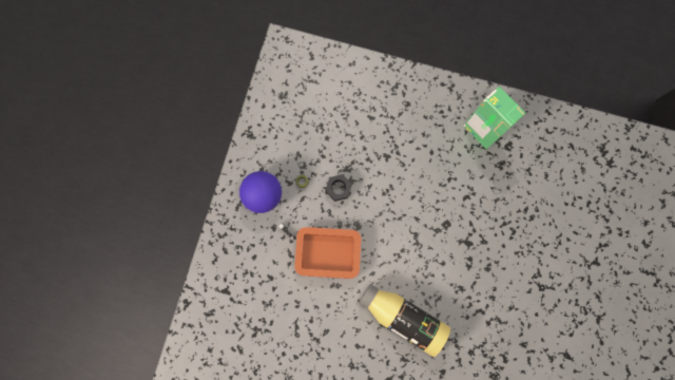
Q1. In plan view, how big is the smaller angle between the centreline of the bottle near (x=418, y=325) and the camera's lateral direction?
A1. 32 degrees

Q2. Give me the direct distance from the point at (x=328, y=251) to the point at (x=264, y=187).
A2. 12.4 cm

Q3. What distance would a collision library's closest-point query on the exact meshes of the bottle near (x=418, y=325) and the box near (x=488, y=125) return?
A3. 24.1 cm

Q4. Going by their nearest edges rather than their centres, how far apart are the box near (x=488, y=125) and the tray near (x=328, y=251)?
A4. 21.7 cm

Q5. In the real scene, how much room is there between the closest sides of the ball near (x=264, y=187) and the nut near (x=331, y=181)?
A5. 5.9 cm

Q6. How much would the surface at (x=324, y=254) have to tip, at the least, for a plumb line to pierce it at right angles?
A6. 0 degrees

